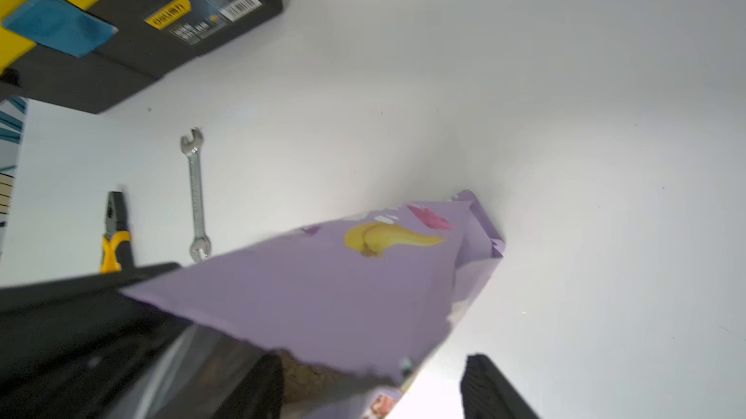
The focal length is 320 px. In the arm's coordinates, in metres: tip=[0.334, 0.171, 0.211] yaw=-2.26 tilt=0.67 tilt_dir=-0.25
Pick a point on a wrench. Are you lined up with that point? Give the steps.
Wrench: at (192, 143)
Where the gripper would land, going straight down: (447, 280)
Error right in the image: about -0.306 m
Error up in the image: about 0.138 m
Image right, in the arm's axes = (cos(yaw), sin(yaw)) = (cos(-2.26), sin(-2.26)) = (-0.636, -0.772)
Image up, in the arm's axes = (-sin(yaw), cos(yaw)) = (0.772, -0.636)
Move = error right * image right + error up * image up = -0.306 * (-0.636, -0.772) + 0.138 * (0.772, -0.636) = (0.301, 0.148) m
Goal = tip + move = (0.334, 0.171) + (0.301, 0.148) = (0.635, 0.319) m
Length of the move = sqrt(0.301^2 + 0.148^2) = 0.335 m
Lined up (within 0.02 m)? 0.335 >= 0.02, so no
